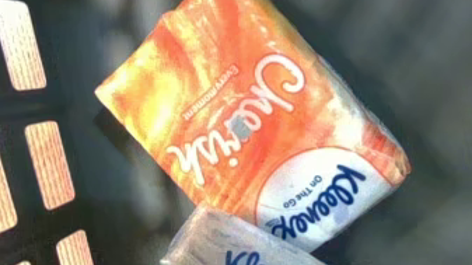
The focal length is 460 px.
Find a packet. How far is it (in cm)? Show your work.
Location: (234, 104)
Edges: (160, 23), (346, 225)
Apparent span = √((346 − 160)² + (225 − 23)²) = 275 px
Real span ≈ 7.2 cm
Distance = focal length × real span / apparent span = 460 × 7.2 / 275 = 12.0 cm
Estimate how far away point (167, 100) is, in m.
0.119
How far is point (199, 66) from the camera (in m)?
0.116
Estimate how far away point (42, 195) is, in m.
0.129
